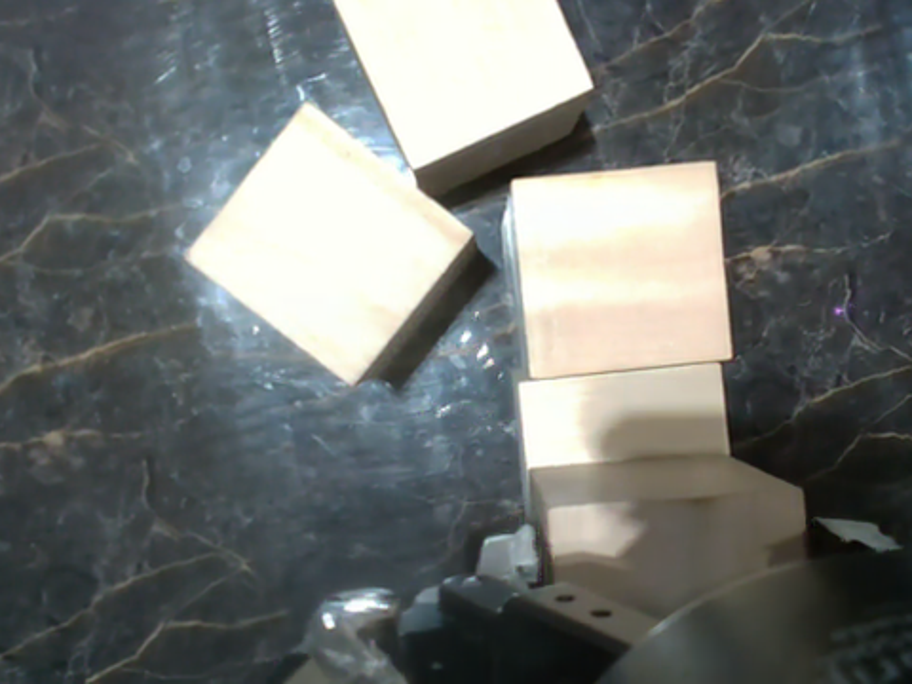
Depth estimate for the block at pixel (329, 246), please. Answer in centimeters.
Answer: Maybe 26.2cm.
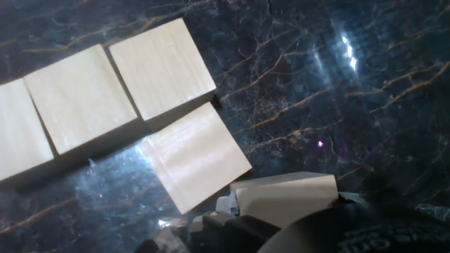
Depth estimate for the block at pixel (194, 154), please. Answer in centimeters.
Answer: Maybe 22.8cm.
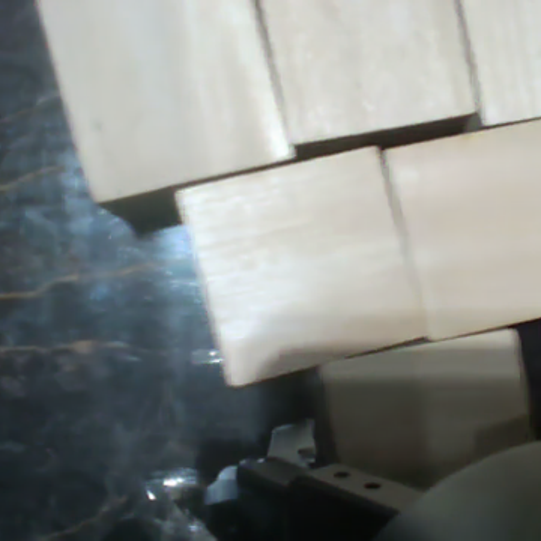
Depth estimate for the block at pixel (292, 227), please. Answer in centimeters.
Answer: Maybe 19.6cm.
